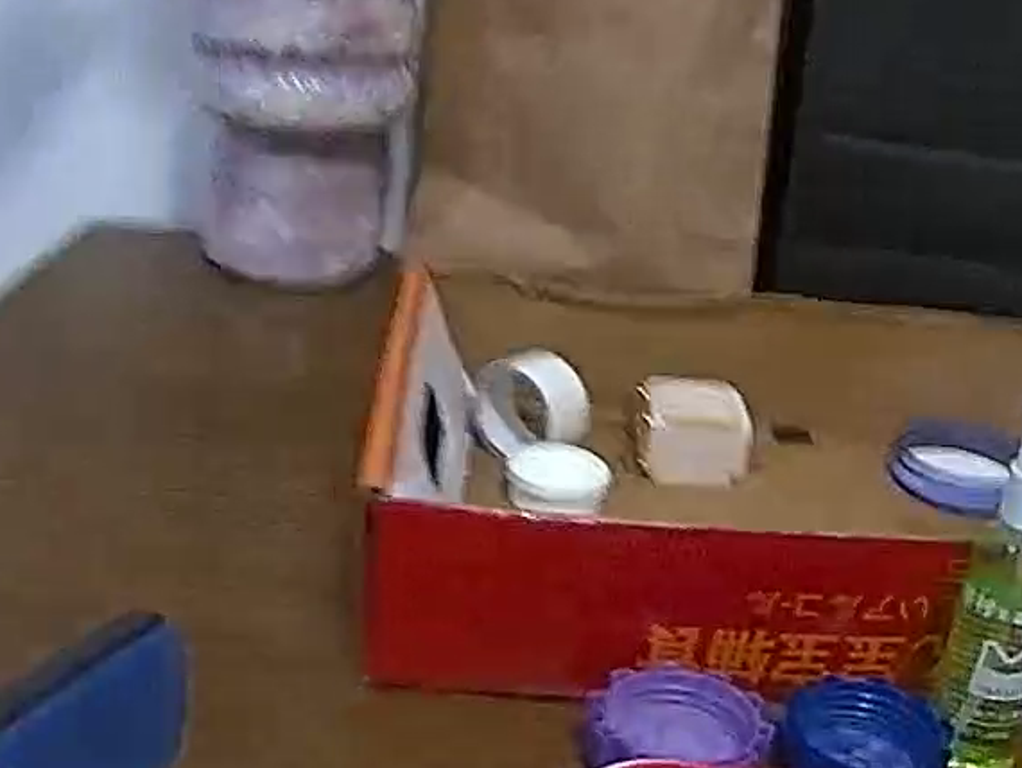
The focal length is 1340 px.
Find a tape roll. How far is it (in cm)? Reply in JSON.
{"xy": [528, 395], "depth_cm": 59.2}
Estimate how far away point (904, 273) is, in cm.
75.9
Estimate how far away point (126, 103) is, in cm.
84.9
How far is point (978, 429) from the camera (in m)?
0.646
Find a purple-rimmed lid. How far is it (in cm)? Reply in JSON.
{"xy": [657, 711], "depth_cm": 38.7}
